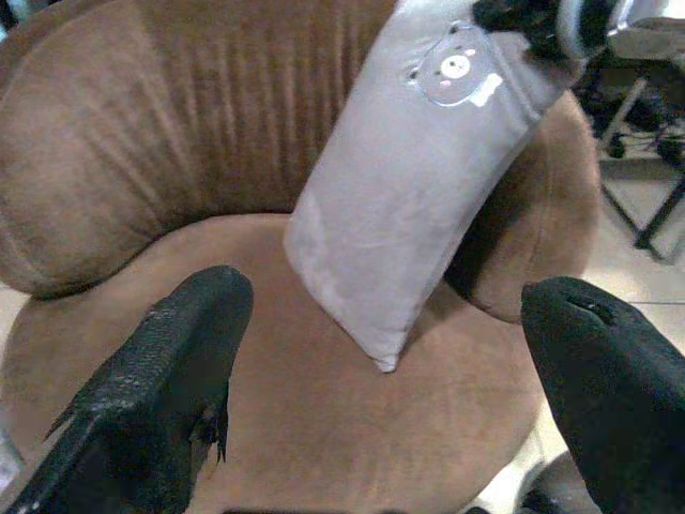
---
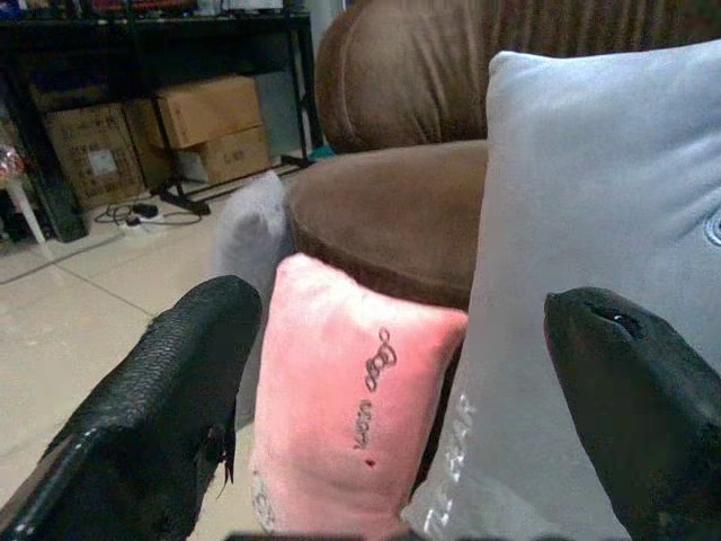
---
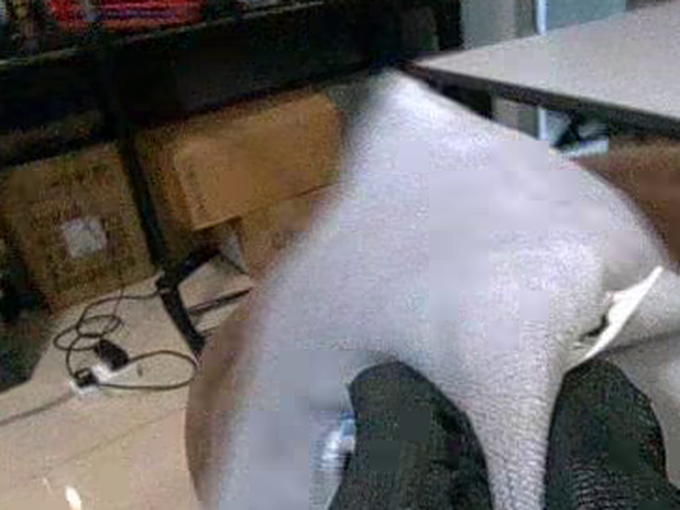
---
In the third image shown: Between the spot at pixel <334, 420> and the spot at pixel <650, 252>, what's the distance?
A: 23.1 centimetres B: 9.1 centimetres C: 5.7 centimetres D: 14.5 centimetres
C: 5.7 centimetres
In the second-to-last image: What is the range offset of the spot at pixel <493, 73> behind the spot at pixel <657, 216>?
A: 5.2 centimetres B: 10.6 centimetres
B: 10.6 centimetres
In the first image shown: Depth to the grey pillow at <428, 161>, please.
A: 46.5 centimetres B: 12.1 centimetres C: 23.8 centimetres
A: 46.5 centimetres
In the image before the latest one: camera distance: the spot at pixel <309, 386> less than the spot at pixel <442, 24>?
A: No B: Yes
B: Yes
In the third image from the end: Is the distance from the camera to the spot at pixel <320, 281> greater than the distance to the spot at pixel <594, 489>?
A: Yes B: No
A: Yes
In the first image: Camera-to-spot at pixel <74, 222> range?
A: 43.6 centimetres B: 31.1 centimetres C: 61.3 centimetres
C: 61.3 centimetres
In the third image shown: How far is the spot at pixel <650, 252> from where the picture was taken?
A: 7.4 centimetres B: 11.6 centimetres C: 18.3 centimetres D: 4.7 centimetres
B: 11.6 centimetres
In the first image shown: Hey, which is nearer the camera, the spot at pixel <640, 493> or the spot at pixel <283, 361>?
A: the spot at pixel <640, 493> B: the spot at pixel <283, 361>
A: the spot at pixel <640, 493>
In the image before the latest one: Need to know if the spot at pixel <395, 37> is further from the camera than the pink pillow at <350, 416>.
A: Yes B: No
A: Yes
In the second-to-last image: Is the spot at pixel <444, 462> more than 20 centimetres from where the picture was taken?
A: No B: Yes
B: Yes
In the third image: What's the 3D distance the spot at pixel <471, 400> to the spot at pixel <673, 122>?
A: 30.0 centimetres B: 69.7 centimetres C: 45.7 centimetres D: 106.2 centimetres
B: 69.7 centimetres
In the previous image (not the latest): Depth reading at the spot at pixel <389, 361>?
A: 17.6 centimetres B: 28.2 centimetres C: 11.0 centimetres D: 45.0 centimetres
D: 45.0 centimetres
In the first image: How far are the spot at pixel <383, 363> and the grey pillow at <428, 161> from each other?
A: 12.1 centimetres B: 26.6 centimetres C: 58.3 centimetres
B: 26.6 centimetres
